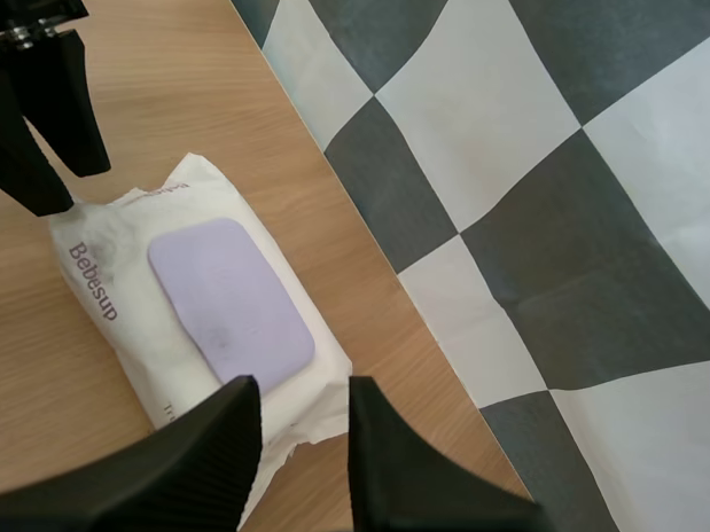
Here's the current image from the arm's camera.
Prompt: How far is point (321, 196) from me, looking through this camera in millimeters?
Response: 455 mm

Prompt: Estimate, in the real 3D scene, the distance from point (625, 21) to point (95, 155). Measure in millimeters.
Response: 310 mm

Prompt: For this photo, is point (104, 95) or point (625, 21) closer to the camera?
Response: point (625, 21)

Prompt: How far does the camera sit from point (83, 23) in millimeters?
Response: 393 mm

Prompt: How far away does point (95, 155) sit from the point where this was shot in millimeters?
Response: 265 mm

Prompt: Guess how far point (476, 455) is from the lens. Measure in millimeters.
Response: 418 mm

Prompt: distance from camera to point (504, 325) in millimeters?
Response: 392 mm

